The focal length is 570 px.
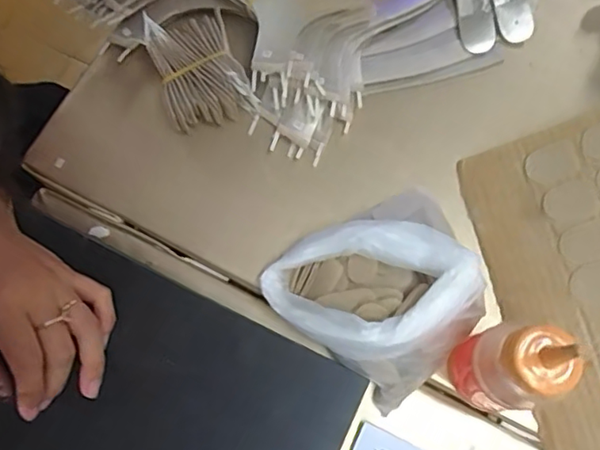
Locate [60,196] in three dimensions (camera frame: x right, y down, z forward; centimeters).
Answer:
(-18.5, -2.2, 44.4)

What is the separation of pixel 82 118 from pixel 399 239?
0.28m

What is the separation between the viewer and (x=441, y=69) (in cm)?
46.0

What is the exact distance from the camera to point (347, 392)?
1.240 ft

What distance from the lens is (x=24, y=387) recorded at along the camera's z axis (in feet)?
1.13

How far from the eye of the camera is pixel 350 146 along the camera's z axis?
1.498 feet

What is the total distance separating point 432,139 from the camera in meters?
0.45

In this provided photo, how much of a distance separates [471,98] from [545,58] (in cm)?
7.4

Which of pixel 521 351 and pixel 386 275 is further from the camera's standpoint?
pixel 386 275

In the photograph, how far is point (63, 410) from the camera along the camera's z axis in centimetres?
36.7

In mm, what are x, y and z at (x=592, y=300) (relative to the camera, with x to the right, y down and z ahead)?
(191, 50, 374)

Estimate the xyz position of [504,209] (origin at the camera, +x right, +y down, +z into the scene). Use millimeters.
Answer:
(148, -11, 414)

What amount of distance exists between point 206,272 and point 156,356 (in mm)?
74

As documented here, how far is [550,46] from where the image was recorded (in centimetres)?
46.9

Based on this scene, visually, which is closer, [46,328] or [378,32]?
[46,328]

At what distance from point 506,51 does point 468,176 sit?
4.62 inches

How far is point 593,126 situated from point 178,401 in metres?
0.34

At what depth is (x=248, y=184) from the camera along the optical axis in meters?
0.45

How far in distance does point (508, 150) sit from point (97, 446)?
34.6 cm

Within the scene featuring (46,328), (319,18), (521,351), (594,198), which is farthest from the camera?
(319,18)

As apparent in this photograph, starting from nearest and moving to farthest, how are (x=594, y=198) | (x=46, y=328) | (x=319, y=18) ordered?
(x=46, y=328) < (x=594, y=198) < (x=319, y=18)

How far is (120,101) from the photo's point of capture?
469 millimetres
